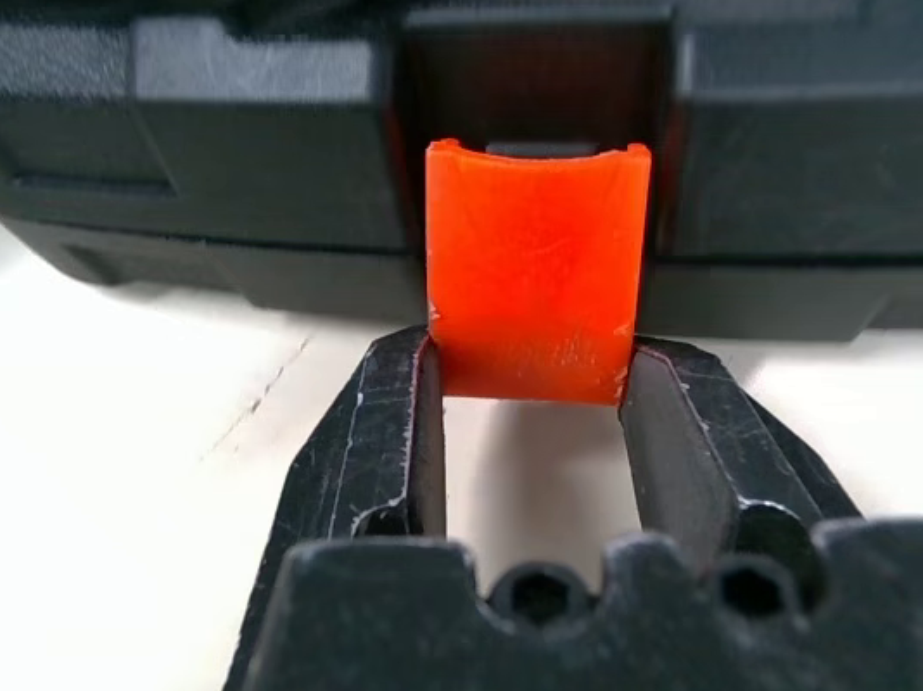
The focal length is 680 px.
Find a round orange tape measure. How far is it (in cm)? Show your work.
Location: (533, 239)
Opposite edges: (427, 269), (638, 275)
Size in pixels = sqrt((638 - 427)^2 + (275 - 269)^2) = 211 px
Physical size ≈ 2.8 cm
Depth = focal length * physical size / size in pixels = 680 * 2.8 / 211 = 9.0 cm
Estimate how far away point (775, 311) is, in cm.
11.0
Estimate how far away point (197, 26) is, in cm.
8.9
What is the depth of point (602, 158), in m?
0.09
